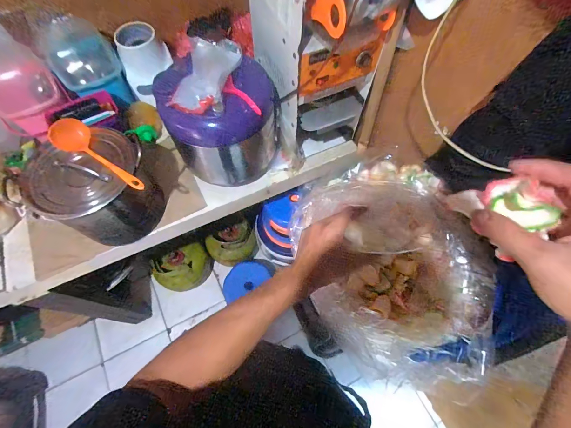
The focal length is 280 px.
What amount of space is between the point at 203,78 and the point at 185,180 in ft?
0.997

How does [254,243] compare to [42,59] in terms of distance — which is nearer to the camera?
[42,59]

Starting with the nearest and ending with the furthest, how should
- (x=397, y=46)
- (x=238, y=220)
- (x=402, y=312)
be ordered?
(x=402, y=312), (x=397, y=46), (x=238, y=220)

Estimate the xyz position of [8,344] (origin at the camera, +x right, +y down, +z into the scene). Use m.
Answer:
(-1.168, 0.549, 1.191)

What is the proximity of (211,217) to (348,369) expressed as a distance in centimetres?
52.6

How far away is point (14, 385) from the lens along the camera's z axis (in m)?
1.205

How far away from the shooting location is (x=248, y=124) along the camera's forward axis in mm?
676

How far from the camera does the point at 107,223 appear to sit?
2.156ft

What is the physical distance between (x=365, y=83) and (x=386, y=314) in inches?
21.85

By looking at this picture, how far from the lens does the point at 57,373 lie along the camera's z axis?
127.9cm

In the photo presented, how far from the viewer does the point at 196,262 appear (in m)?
1.316

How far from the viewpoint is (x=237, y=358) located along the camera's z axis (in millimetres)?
360

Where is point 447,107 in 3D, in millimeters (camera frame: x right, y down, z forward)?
(330, -217, 577)

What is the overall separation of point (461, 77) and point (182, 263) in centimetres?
117.3

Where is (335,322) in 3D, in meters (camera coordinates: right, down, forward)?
(0.087, 0.190, 0.493)

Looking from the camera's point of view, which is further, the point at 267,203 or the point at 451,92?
the point at 267,203

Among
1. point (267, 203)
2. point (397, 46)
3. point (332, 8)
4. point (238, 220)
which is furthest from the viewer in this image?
point (238, 220)

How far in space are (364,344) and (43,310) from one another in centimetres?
135.2

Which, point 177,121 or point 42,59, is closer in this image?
point 177,121

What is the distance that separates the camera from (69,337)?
4.199 feet

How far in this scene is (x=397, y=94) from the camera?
0.690 metres

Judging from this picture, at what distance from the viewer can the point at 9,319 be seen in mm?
1118

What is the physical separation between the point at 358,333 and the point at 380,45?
1.903ft
